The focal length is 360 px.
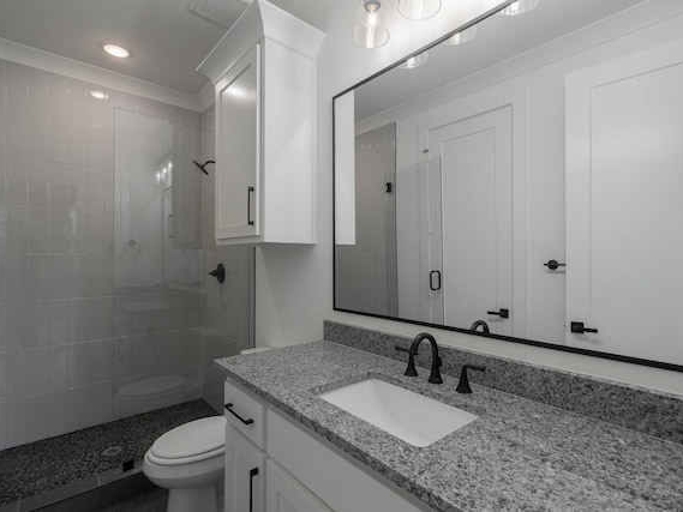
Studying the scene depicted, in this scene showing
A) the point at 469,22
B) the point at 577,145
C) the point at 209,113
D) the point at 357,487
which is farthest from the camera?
the point at 209,113

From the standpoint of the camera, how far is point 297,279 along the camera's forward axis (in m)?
1.86

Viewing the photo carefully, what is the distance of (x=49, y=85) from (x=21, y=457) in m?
2.22

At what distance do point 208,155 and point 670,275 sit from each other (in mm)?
2759

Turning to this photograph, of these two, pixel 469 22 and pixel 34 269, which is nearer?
pixel 469 22

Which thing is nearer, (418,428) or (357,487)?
(357,487)

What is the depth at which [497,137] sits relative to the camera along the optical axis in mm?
1044

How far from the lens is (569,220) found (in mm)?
895

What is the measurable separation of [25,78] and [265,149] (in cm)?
185

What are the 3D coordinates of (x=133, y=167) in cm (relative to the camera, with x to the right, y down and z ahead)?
(-147, -63, 253)

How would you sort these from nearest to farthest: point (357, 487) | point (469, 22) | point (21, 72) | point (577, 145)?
point (357, 487) < point (577, 145) < point (469, 22) < point (21, 72)

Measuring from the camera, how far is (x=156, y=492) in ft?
6.25

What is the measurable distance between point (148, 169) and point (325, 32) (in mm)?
1661

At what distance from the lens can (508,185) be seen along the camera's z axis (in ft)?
3.35

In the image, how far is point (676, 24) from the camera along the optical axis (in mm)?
750

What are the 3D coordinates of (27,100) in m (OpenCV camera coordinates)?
(-1.91, -0.95, 2.17)

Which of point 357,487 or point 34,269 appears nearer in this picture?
point 357,487

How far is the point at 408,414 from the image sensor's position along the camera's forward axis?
1.06m

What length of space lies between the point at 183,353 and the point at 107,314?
60cm

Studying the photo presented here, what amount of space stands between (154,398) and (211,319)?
677 millimetres

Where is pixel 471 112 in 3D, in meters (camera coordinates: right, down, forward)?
(0.41, -0.45, 1.12)

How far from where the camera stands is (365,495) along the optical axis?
72cm

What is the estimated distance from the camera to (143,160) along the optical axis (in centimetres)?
256
